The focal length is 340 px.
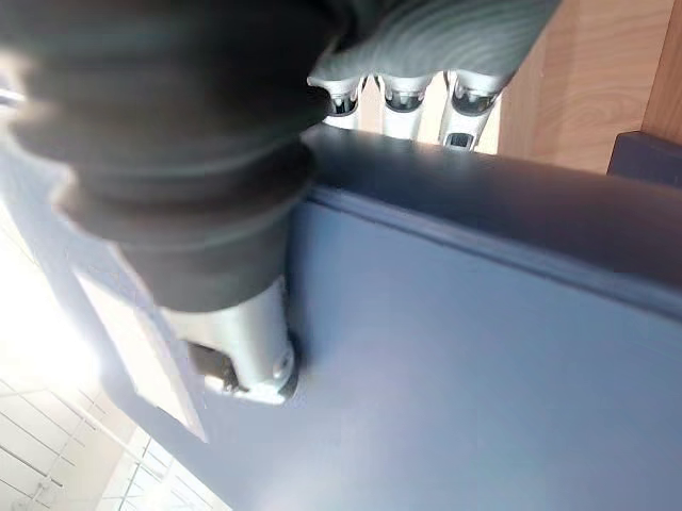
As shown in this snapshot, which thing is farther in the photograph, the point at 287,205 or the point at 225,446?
the point at 225,446

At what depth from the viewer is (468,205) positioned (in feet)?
0.216

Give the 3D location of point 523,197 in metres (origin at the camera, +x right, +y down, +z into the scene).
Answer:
(0.041, -0.015, 0.069)

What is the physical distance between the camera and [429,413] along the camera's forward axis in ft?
0.267

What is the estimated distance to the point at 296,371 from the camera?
9.9 cm

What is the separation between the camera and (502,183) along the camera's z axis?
74 mm

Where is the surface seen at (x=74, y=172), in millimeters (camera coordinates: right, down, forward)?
(-46, -18, 62)

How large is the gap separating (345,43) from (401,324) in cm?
7.1

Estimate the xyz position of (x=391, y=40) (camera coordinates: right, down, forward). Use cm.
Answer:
(1.7, -6.0, 8.8)

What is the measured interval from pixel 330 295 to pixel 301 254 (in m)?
0.012

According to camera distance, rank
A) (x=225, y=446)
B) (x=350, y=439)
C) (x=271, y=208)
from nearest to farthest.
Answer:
(x=271, y=208)
(x=350, y=439)
(x=225, y=446)

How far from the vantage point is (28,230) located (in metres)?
0.167

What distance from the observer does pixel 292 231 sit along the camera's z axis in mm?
79

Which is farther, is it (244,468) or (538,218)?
(244,468)

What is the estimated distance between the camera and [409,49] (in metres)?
0.091

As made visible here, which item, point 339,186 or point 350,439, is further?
point 350,439

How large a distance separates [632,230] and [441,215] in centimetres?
3.4

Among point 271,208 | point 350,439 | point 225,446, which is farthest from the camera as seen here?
point 225,446

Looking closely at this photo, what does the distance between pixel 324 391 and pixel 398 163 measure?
0.219 feet

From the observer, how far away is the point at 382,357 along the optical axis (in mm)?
82

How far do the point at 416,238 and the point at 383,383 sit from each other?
0.041 metres

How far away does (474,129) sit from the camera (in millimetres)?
127

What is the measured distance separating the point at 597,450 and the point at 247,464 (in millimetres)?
136
